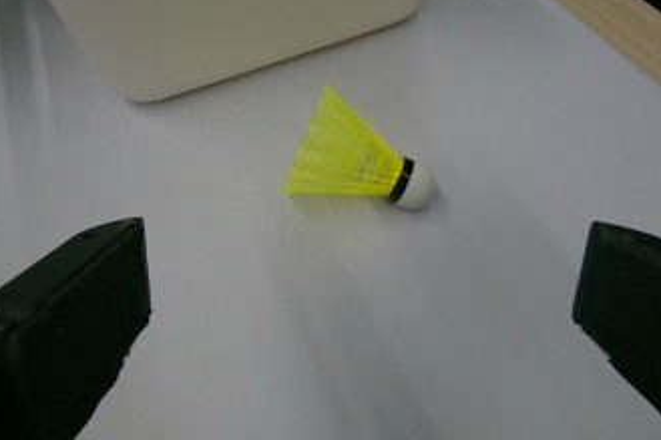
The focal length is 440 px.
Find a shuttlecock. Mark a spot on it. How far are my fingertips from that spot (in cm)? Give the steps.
Where the fingertips would meet: at (351, 224), depth ≈ 11.2 cm
Shuttlecock: at (348, 163), depth ≈ 23.6 cm
Ahead = object depth - fingertip depth = 23.6 - 11.2 = 12.4 cm
Right of the fingertips ≈ 0.8 cm
Down from the fingertips ≈ -2.5 cm
Distance = √(ahead² + right² + down²) = √(12.4² + 0.8² + (-2.5)²) = 12.7 cm
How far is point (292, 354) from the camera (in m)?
0.21
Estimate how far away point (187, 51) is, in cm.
27.0
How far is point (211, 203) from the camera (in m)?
0.26
